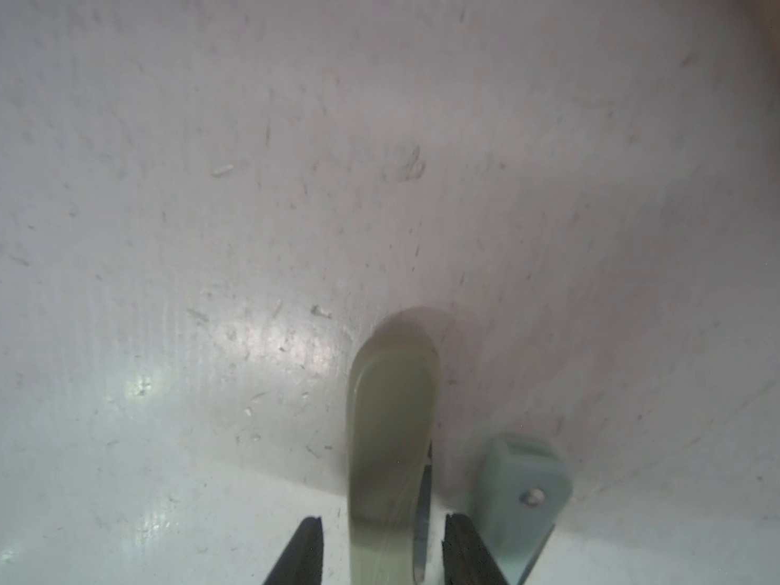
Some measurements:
For an arm entering from the right edge of the camera's view, which of the grey-green fruit knife at (x=391, y=437) or the pale teal knife at (x=523, y=491) is first in line?
Options: the grey-green fruit knife | the pale teal knife
the pale teal knife
Drag the pale teal knife at (x=523, y=491) horizontally toward the nearest side edge of the frame. Which of its sides is at the front, left or right?
Options: left | right
right
